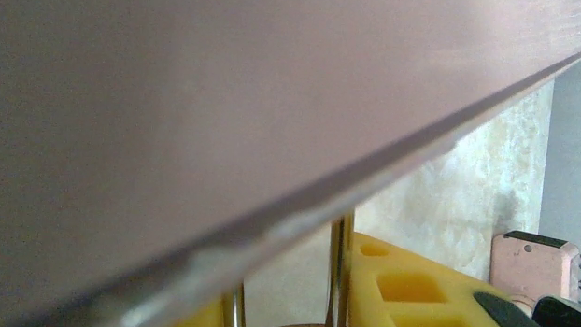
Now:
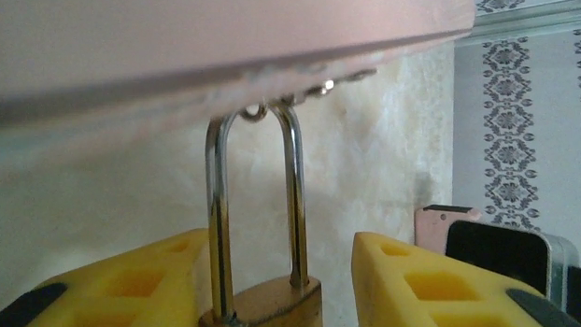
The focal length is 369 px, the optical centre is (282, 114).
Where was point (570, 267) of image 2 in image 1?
out of view
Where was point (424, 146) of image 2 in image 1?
[511, 161]
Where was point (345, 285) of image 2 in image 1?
hidden
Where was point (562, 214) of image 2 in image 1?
out of view
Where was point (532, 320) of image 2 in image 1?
on the gripper
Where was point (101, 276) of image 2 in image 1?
on the gripper
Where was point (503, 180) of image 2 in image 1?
out of view
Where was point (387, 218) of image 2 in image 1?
[458, 243]
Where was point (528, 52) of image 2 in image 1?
out of view
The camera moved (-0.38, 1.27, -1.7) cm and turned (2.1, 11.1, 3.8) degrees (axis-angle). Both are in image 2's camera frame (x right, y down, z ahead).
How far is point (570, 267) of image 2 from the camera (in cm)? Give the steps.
Match in image 1: out of view, so can't triangulate
Depth by eye ≈ 13.0 cm
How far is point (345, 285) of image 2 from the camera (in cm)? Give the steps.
Match in image 1: hidden, so can't triangulate
Depth by eye ≈ 23.4 cm
